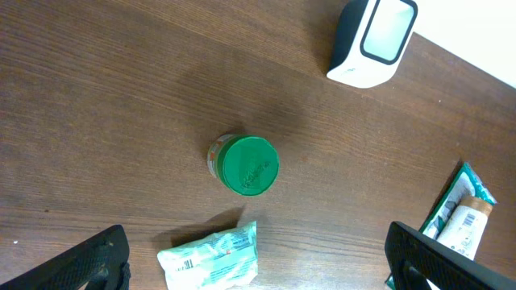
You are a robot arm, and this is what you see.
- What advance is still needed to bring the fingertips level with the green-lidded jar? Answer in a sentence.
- The fingertips would come level with the green-lidded jar after a forward move of 17.4cm.
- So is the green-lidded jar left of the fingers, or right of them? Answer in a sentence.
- Horizontally, the green-lidded jar is offset from the gripper to the left.
